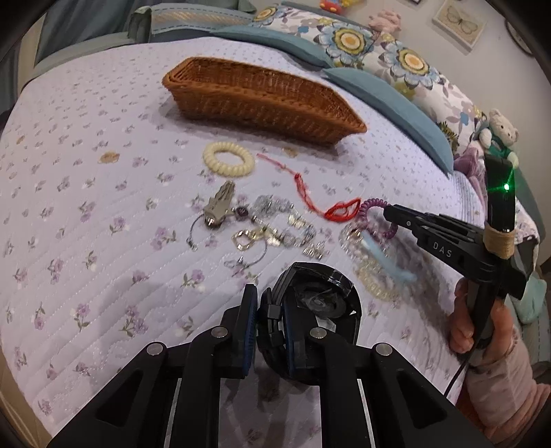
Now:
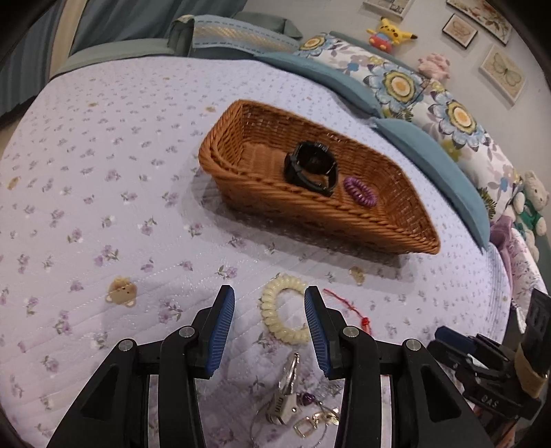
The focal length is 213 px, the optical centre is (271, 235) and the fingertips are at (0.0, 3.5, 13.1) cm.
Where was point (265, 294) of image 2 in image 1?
[208, 152]
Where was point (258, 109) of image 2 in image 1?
[206, 61]
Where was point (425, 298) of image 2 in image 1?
[368, 179]
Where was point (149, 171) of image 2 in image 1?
[128, 107]
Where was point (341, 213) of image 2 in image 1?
[266, 98]
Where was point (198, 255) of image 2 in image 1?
[161, 136]
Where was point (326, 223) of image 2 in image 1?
[258, 113]
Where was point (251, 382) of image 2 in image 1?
[194, 197]
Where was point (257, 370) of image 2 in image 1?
[199, 190]
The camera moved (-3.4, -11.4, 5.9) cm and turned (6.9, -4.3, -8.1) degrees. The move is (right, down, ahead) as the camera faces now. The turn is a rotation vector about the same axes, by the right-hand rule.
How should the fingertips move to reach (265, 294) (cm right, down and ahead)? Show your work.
Same point in image 1: (208, 152)
Lens distortion: too large to triangulate
Depth by eye ≈ 15.8 cm
Right of the camera = (x − centre x) × depth / focal length = (265 − 271) × 15.8 / 213 = -0.4 cm
Down from the camera = (y − centre y) × depth / focal length = (294 − 235) × 15.8 / 213 = 4.4 cm
From the fingertips = (right, down, depth) − fingertips = (-0.4, 4.4, 15.8) − (0.0, 3.5, 13.1) = (-0.4, 0.9, 2.7) cm
Would the fingertips close on that exact spot? no
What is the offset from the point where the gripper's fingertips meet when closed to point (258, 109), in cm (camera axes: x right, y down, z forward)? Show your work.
Same point in image 1: (206, 61)
Lens distortion: too large to triangulate
Depth by eye ≈ 25.8 cm
Right of the camera ≈ -1.8 cm
Down from the camera ≈ -17.5 cm
From the fingertips = (right, down, depth) − fingertips = (-1.8, -17.5, 25.8) − (0.0, 3.5, 13.1) = (-1.8, -21.0, 12.7) cm
Would the fingertips close on that exact spot? no
